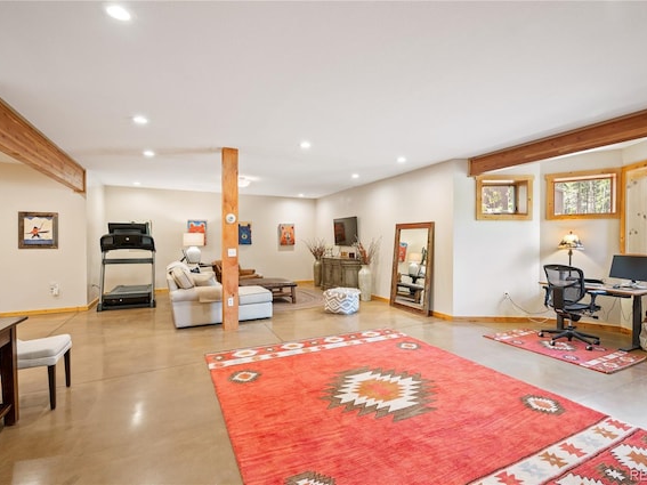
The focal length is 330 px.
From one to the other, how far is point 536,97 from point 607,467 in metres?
3.05

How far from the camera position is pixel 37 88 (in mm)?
3099

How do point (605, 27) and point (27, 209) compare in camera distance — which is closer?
point (605, 27)

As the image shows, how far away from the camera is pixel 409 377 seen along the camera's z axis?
3.29 m

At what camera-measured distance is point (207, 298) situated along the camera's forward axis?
540 centimetres

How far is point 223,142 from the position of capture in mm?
4751

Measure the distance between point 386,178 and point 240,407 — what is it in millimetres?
5746

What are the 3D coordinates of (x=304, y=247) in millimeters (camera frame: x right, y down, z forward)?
(-594, 145, 10456)

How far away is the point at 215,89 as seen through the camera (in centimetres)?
308

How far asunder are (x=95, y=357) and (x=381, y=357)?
3411 mm

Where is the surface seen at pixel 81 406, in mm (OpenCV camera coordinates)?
(-2038, 1390, 2875)

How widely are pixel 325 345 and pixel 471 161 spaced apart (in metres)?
3.85

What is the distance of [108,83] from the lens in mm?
2985

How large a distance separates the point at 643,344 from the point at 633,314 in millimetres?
371

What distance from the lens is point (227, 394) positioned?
9.95 feet

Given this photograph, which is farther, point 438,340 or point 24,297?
point 24,297

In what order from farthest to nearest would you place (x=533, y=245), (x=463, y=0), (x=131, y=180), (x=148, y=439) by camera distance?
(x=131, y=180) > (x=533, y=245) > (x=148, y=439) > (x=463, y=0)

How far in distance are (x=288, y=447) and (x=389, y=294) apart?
17.0 ft

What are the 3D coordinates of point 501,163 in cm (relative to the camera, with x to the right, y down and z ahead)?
(274, -121, 491)

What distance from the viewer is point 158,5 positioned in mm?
1953

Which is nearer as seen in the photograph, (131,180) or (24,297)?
(24,297)

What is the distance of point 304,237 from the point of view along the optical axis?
10.5m

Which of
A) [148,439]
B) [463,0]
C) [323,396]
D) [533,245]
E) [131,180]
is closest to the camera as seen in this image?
[463,0]
